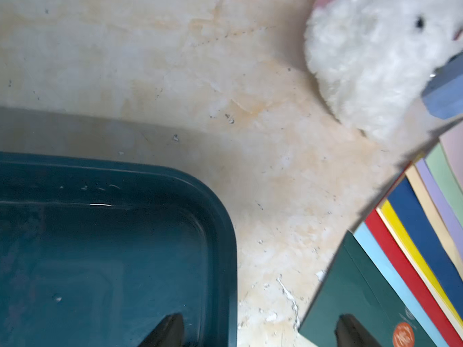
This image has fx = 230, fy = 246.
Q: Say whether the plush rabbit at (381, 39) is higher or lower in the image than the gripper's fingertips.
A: higher
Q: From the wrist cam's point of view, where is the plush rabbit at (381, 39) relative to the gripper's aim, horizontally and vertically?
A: right 8.9 centimetres, up 11.0 centimetres
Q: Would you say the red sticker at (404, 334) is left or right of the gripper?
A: right
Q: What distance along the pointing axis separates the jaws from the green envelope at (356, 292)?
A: approximately 10.5 centimetres
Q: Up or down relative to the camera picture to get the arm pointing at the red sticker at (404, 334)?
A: down
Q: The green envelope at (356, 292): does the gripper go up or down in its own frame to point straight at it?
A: down
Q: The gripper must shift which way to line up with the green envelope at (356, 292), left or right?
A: right
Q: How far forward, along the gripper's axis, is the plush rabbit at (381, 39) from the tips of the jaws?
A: approximately 14.0 centimetres
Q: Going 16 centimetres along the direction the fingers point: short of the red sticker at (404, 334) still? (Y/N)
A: N
